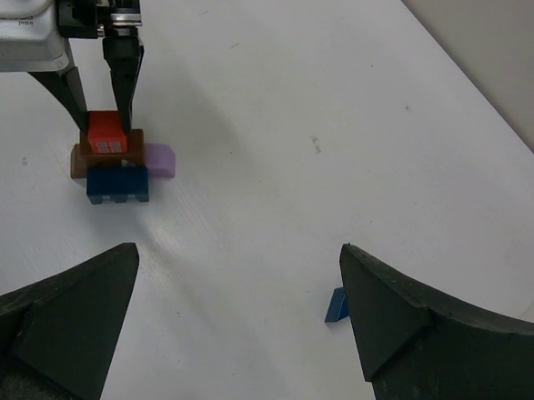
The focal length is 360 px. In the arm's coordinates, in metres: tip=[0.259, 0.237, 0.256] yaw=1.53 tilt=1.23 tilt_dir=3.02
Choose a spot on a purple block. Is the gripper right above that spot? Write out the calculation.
Purple block: pixel (161, 158)
Going straight down, the gripper lands at: (194, 302)
Error right in the image: about -0.046 m
Error up in the image: about 0.146 m
Image right, in the arm's axes = (cos(yaw), sin(yaw)) = (cos(1.53), sin(1.53)) = (0.041, 0.999)
Image up, in the arm's axes = (-sin(yaw), cos(yaw)) = (-0.999, 0.041)
Move = error right * image right + error up * image up = -0.046 * (0.041, 0.999) + 0.146 * (-0.999, 0.041) = (-0.148, -0.040) m
New position = tip + move = (0.259, 0.237) + (-0.148, -0.040) = (0.111, 0.197) m
Distance to move = sqrt((-0.148)^2 + (-0.040)^2) = 0.153 m
Lined up (within 0.02 m)? 0.153 >= 0.02, so no
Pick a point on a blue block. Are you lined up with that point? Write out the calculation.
Blue block: pixel (118, 185)
Going straight down, the gripper lands at: (194, 302)
Error right in the image: about -0.085 m
Error up in the image: about 0.110 m
Image right, in the arm's axes = (cos(yaw), sin(yaw)) = (cos(1.53), sin(1.53)) = (0.041, 0.999)
Image up, in the arm's axes = (-sin(yaw), cos(yaw)) = (-0.999, 0.041)
Move = error right * image right + error up * image up = -0.085 * (0.041, 0.999) + 0.110 * (-0.999, 0.041) = (-0.113, -0.080) m
New position = tip + move = (0.259, 0.237) + (-0.113, -0.080) = (0.146, 0.157) m
Distance to move = sqrt((-0.113)^2 + (-0.080)^2) = 0.138 m
Lined up (within 0.02 m)? 0.138 >= 0.02, so no
